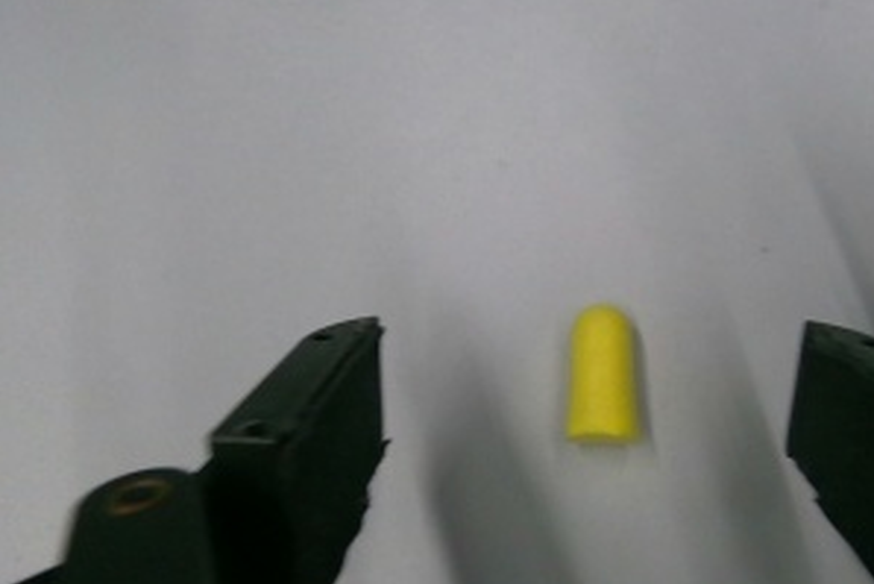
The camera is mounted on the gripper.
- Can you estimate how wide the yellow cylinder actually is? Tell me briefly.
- Measured across, the yellow cylinder comes to 11 millimetres.
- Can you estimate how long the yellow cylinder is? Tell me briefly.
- Along its longest axis, the yellow cylinder measures 24 millimetres.
